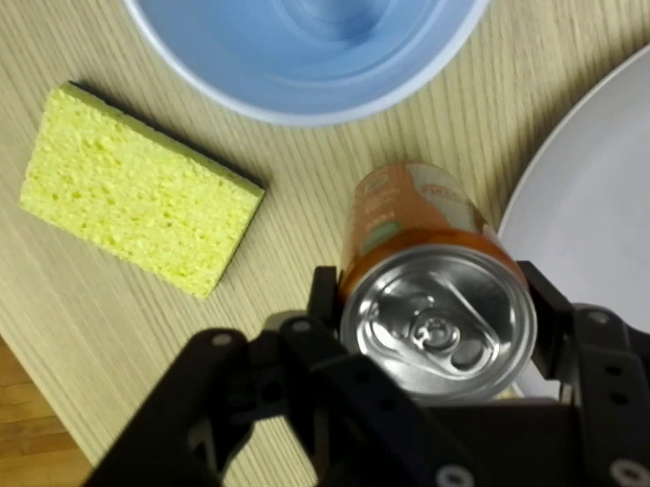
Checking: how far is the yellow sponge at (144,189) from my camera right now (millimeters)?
Roughly 247 millimeters.
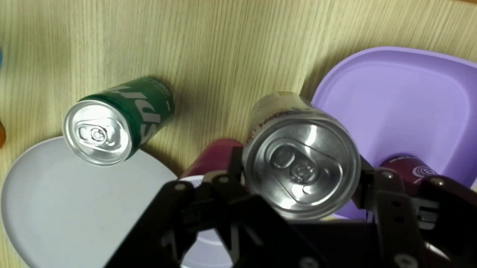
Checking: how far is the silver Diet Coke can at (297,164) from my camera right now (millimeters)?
Roughly 130 millimeters.
